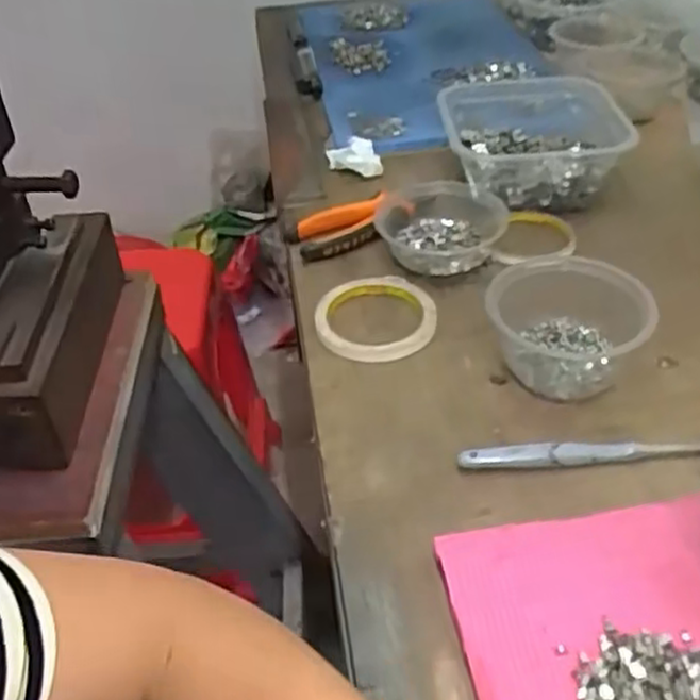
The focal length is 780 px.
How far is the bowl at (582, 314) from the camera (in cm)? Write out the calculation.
Edge pixels: (486, 312), (658, 312)
True span ≈ 12.9 cm
Apparent span = 658 − 486 = 172 px
Depth = focal length × true span / apparent span = 780 × 12.9 / 172 = 58.5 cm
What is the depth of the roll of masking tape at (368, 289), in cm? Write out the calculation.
Edge pixels: (313, 318), (437, 318)
True span ≈ 10.2 cm
Apparent span = 437 − 313 = 124 px
Depth = focal length × true span / apparent span = 780 × 10.2 / 124 = 64.2 cm
